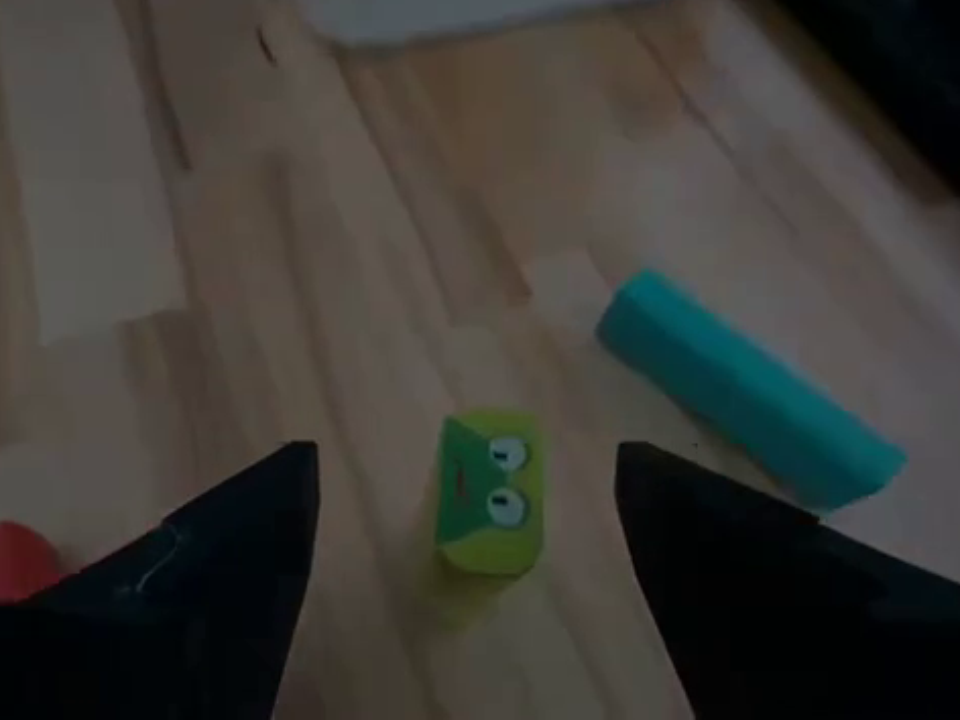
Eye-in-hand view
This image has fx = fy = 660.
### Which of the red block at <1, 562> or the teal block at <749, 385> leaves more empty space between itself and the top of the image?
the red block

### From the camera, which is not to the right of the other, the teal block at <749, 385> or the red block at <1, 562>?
the red block

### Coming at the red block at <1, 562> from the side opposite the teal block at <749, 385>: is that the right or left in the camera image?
left

